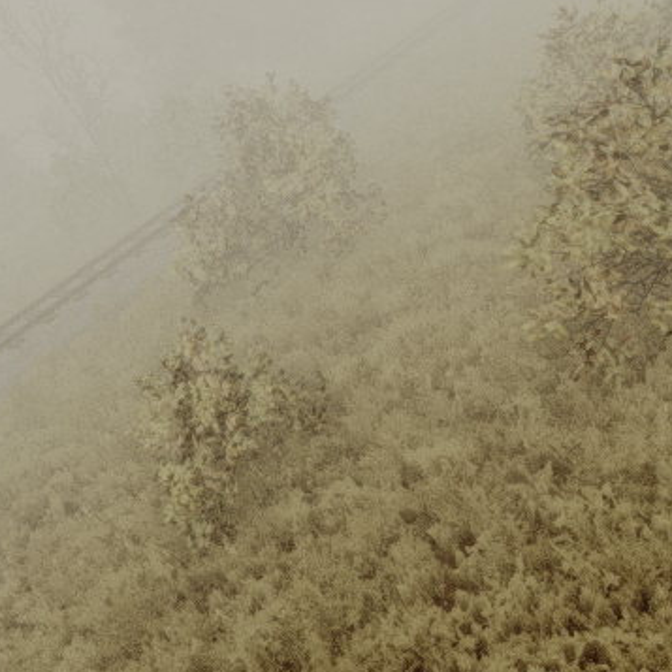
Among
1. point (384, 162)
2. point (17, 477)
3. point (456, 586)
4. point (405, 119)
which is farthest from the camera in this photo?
point (405, 119)

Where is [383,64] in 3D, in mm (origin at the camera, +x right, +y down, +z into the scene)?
(1742, -10721, 23488)

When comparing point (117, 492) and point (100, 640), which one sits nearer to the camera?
point (100, 640)

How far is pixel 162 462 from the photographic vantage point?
22.4 feet

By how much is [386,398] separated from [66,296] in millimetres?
11191

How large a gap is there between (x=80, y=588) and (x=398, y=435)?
14.4 ft

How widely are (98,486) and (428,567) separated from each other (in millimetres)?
5129

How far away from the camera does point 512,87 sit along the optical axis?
1562 cm

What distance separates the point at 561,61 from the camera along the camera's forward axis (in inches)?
401

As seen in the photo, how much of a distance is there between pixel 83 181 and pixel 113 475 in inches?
712

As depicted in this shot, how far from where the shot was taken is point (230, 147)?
1401 cm

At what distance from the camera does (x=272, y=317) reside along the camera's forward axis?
10419 mm

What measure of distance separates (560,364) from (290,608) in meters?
4.03

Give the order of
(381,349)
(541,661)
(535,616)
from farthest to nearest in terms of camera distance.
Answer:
(381,349) → (535,616) → (541,661)

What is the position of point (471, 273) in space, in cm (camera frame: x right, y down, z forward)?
(196, -97, 937)

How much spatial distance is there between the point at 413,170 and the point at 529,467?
8781mm

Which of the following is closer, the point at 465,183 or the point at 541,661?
the point at 541,661

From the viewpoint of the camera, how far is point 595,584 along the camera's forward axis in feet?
17.1

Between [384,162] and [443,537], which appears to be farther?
[384,162]

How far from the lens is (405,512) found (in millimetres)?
6589

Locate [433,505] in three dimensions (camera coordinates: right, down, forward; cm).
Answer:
(91, 164, 629)

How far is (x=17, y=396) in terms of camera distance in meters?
12.1

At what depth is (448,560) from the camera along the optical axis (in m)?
6.13
